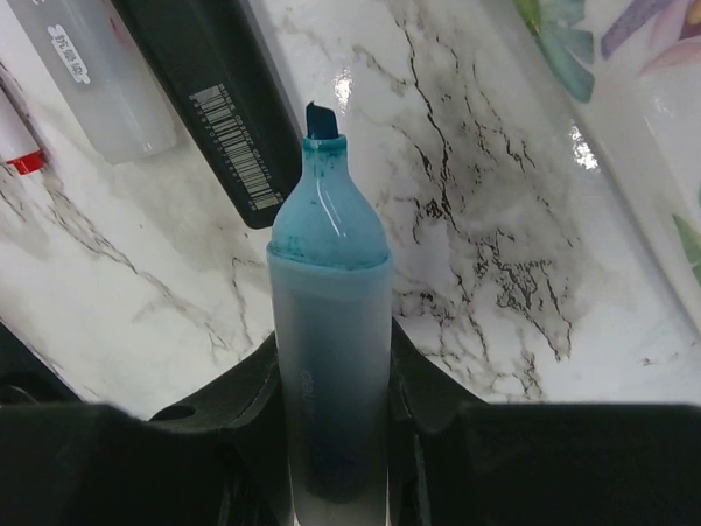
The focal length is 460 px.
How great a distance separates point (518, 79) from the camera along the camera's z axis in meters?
0.10

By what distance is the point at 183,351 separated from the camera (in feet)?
0.59

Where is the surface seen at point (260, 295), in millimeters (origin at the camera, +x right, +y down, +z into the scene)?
(-30, 11, 156)

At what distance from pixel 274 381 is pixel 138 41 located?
3.19 inches

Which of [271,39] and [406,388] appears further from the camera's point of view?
[271,39]

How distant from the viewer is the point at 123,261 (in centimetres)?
16.1

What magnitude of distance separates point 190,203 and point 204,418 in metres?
0.09

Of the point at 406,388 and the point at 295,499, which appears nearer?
the point at 406,388

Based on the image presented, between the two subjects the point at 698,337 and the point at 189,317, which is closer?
the point at 698,337

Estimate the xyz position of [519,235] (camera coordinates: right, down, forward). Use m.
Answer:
(0.047, -0.008, 0.125)

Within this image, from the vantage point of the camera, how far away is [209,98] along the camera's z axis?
0.353ft

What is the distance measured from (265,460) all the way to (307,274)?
3.3 centimetres

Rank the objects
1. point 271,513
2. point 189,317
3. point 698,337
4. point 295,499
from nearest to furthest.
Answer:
point 271,513, point 295,499, point 698,337, point 189,317

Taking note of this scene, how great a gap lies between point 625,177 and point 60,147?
6.17 inches

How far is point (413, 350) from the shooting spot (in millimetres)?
109

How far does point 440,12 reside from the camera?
3.93 inches

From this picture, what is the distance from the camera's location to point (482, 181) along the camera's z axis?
0.12 metres

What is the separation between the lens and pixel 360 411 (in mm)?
93

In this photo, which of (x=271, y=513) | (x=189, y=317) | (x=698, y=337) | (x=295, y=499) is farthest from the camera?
(x=189, y=317)

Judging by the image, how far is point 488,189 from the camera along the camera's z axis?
12.0 centimetres

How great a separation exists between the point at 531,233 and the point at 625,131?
0.04 meters

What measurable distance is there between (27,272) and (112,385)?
0.06m

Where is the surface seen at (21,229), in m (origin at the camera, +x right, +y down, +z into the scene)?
(-0.116, -0.012, 0.162)
